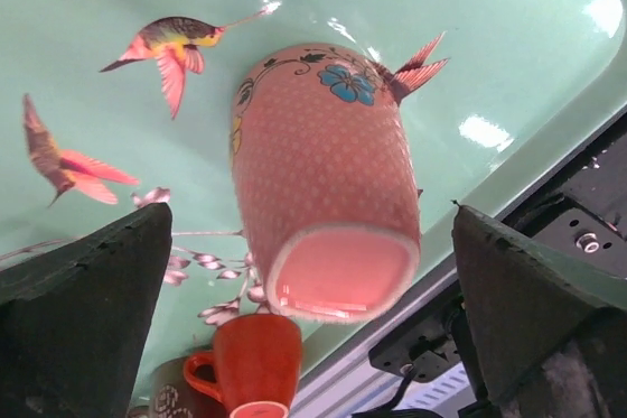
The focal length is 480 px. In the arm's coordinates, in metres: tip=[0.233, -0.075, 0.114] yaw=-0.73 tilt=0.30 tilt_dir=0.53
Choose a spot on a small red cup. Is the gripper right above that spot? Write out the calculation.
Small red cup: pixel (255, 360)
Going straight down, the gripper lands at: (307, 207)
Offset right in the image ≈ -0.029 m
Offset up in the image ≈ -0.190 m
Image right, in the arm's axes = (cos(yaw), sin(yaw)) = (cos(-0.73), sin(-0.73)) = (0.745, -0.667)
Image up, in the arm's axes = (-sin(yaw), cos(yaw)) = (0.667, 0.745)
Move = offset right · image right + offset up · image up = -0.029 · (0.745, -0.667) + (-0.190) · (0.667, 0.745) = (-0.148, -0.122) m
New position = tip + move = (0.233, -0.075) + (-0.148, -0.122) = (0.085, -0.197) m
Length of the move = √((-0.148)² + (-0.122)²) = 0.192 m
Lined up (within 0.02 m)? 0.192 ≥ 0.02, so no
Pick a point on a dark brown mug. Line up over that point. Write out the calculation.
Dark brown mug: pixel (166, 398)
Going straight down, the gripper lands at: (307, 207)
Offset right in the image ≈ -0.094 m
Offset up in the image ≈ -0.233 m
Image right, in the arm's axes = (cos(yaw), sin(yaw)) = (cos(-0.73), sin(-0.73)) = (0.745, -0.667)
Image up, in the arm's axes = (-sin(yaw), cos(yaw)) = (0.667, 0.745)
Move = offset right · image right + offset up · image up = -0.094 · (0.745, -0.667) + (-0.233) · (0.667, 0.745) = (-0.225, -0.111) m
New position = tip + move = (0.233, -0.075) + (-0.225, -0.111) = (0.008, -0.186) m
Length of the move = √((-0.225)² + (-0.111)²) = 0.251 m
Lined up already (within 0.02 m)? 0.251 ≥ 0.02, so no
